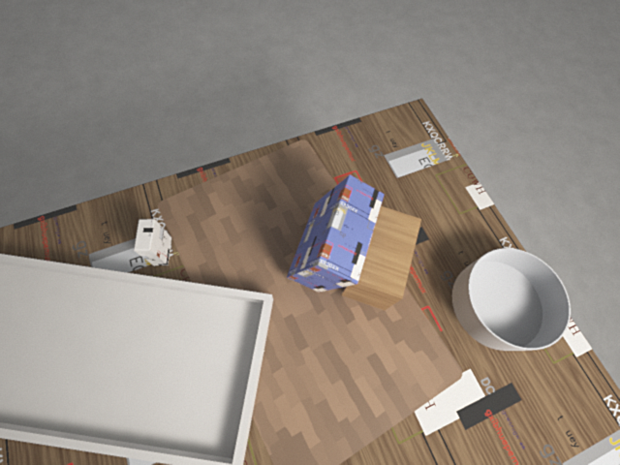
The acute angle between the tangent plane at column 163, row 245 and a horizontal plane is 90 degrees.
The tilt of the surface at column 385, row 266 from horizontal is 0 degrees.
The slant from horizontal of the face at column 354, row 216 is 21 degrees.
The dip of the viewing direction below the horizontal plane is 68 degrees.
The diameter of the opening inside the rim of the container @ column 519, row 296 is 0.111 metres.
